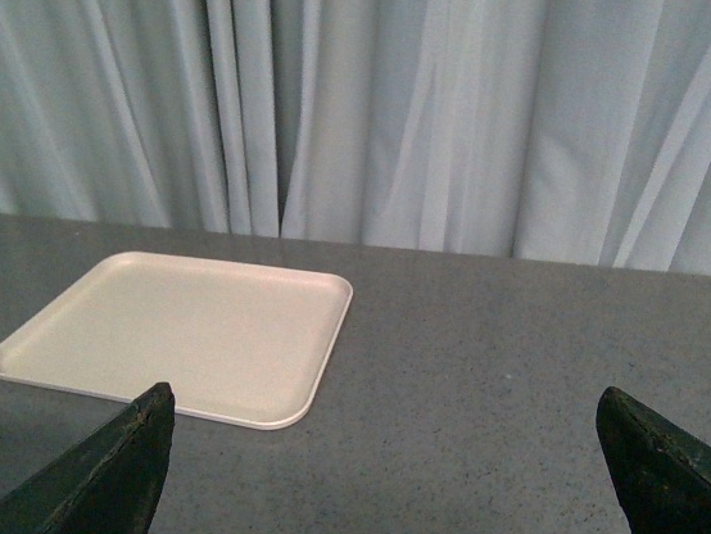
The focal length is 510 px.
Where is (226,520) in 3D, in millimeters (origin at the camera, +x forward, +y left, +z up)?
(335, 87, -171)

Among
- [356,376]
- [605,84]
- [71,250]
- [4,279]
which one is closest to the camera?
[356,376]

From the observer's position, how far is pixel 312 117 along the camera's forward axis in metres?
0.594

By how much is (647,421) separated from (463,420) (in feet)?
1.132

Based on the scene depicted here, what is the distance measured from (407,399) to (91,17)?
21.28 inches

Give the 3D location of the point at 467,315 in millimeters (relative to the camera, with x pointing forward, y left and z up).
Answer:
(544, -119, -51)

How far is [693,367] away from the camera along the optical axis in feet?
1.549

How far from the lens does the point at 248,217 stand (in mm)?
695

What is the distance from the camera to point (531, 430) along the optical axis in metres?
0.404

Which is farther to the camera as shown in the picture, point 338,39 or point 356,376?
point 338,39

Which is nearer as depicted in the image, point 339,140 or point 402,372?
point 402,372

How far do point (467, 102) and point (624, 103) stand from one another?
0.150m

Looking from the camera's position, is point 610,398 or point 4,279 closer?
point 610,398

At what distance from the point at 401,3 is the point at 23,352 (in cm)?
49.8

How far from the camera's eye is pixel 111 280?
0.599 meters

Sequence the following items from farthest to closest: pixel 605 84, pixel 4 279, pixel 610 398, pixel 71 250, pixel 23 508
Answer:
pixel 71 250 → pixel 4 279 → pixel 605 84 → pixel 610 398 → pixel 23 508

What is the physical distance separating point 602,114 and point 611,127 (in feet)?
0.053

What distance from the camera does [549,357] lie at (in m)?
0.483

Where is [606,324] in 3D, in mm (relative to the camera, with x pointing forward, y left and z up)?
(531, -260, -59)

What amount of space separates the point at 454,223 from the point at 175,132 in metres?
0.380

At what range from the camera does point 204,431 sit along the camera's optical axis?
0.401 metres

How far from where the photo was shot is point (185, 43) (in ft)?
1.877

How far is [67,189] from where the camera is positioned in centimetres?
72.8
